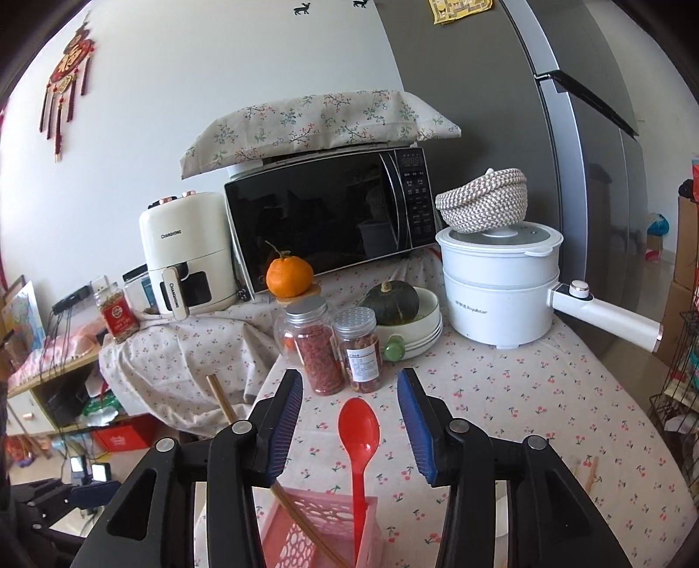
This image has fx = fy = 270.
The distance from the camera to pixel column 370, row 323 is 36 cm.
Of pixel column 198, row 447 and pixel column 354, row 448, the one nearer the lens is pixel column 198, row 447.
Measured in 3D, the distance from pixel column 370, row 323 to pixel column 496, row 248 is 21 cm.
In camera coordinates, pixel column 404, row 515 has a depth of 21 cm.
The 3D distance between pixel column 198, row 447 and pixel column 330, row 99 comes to 59 cm.
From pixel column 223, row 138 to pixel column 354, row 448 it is 53 cm.
